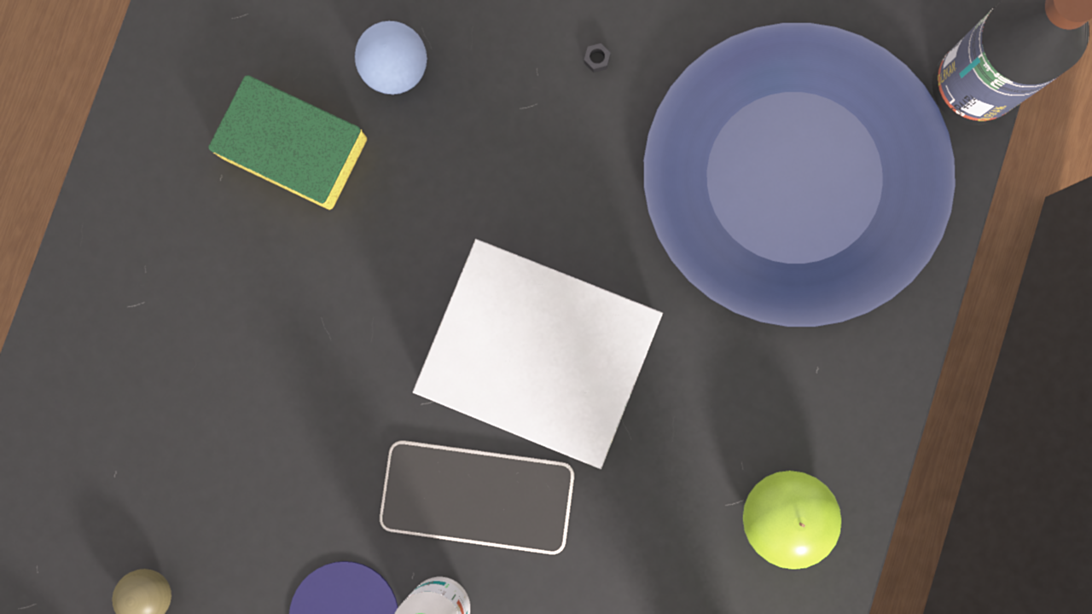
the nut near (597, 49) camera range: 34.6 in
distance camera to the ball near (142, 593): 32.2 in
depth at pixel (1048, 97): 65.5 in
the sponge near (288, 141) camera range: 33.7 in
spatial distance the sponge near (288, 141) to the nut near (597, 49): 10.2 in
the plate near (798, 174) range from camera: 34.1 in
